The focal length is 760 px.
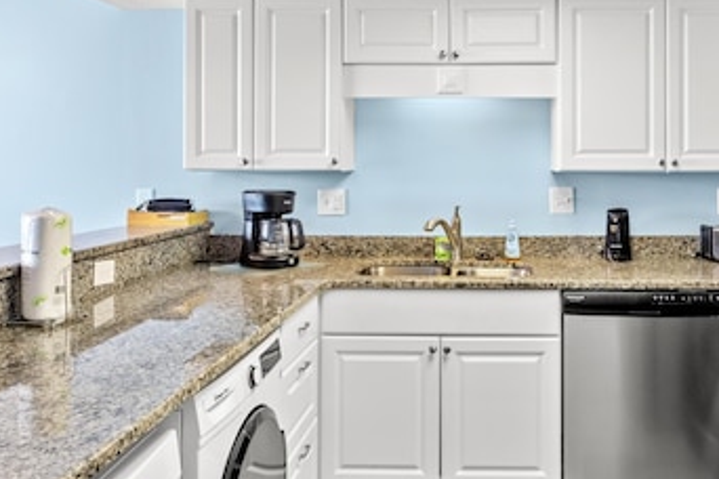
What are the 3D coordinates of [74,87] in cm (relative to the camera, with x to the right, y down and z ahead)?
(-140, -77, 391)

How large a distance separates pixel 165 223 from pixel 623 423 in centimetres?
210

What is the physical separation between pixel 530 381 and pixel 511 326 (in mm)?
220

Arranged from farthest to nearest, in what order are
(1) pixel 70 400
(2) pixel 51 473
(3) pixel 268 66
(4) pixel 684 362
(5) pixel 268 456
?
(3) pixel 268 66 > (4) pixel 684 362 > (5) pixel 268 456 > (1) pixel 70 400 > (2) pixel 51 473

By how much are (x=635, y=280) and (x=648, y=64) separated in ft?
3.17

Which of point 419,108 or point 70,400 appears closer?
point 70,400

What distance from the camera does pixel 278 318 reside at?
2318 millimetres

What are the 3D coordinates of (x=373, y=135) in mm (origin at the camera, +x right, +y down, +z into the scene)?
(69, -497, 3611)

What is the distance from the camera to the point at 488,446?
117 inches

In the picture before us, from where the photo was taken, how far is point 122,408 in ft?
4.74

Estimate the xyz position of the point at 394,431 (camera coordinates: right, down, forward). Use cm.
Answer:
(14, 73, 303)

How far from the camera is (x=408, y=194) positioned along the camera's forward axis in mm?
3619

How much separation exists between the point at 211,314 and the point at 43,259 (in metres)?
0.47

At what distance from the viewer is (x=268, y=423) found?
217 centimetres

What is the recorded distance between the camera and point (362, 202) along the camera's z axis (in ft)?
12.0

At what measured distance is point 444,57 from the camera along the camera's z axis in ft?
10.5

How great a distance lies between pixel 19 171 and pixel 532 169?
2554 millimetres

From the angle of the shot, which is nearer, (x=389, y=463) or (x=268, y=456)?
(x=268, y=456)

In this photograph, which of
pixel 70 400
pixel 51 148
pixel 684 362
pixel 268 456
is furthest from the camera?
pixel 51 148

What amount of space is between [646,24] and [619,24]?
119 mm

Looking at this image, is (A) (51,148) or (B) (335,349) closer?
(B) (335,349)

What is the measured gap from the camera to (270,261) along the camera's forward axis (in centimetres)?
331

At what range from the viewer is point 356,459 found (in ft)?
10.0
